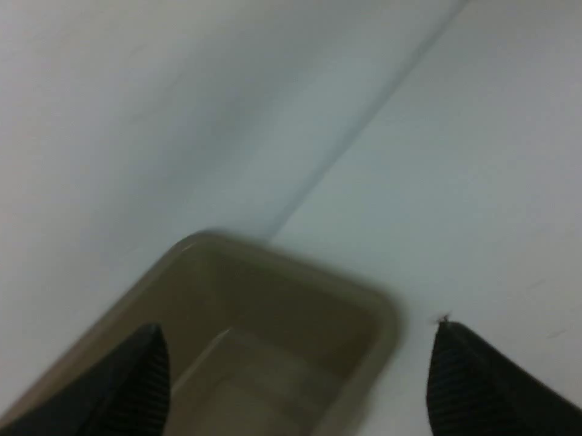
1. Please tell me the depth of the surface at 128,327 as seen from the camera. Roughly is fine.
Close to 43 cm.
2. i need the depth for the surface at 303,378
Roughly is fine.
Around 45 cm.
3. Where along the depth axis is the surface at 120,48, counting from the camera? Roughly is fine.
It's 39 cm away.
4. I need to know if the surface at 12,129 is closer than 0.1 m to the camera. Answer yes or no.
No.
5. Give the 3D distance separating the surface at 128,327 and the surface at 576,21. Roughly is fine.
Roughly 60 cm in a straight line.
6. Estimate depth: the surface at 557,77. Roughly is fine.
Maybe 60 cm.
